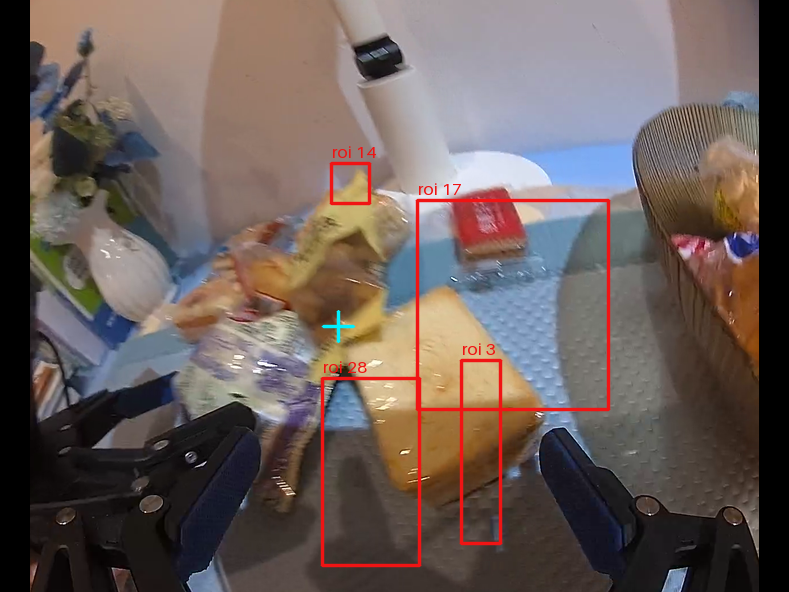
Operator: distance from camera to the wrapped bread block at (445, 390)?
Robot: 11.2 centimetres from the camera.
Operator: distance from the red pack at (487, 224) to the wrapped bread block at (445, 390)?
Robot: Somewhere around 9.8 centimetres.
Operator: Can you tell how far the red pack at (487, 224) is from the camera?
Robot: It's 17.5 centimetres away.
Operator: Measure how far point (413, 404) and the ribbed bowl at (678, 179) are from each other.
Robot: approx 14.1 centimetres
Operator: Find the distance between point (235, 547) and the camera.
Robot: Looks like 12.6 centimetres.
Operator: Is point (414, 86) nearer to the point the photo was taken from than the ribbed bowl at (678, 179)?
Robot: No
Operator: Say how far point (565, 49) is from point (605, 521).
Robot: Looks like 30.9 centimetres.
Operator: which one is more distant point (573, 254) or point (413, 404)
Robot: That would be point (573, 254).
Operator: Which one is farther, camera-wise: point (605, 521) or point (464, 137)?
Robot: That's point (464, 137).
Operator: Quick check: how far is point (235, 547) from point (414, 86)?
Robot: It's about 29.3 centimetres.
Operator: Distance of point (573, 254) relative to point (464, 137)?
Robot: Close to 17.9 centimetres.
